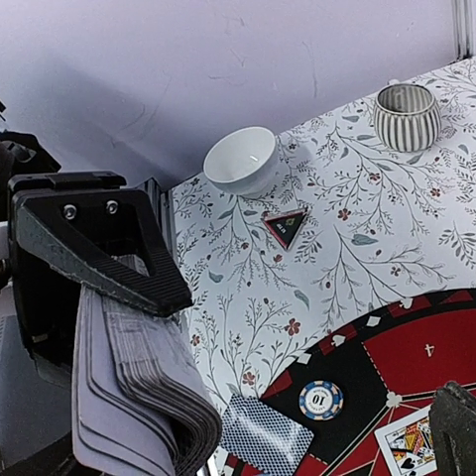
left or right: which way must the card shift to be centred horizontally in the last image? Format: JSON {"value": "left"}
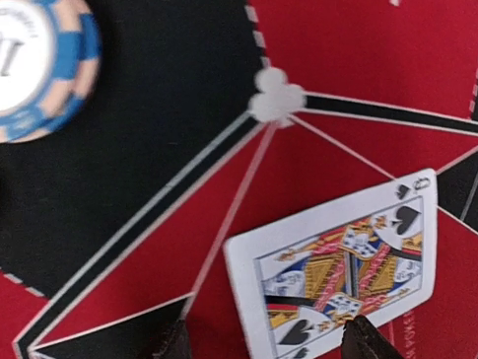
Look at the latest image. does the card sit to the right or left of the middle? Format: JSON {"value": "right"}
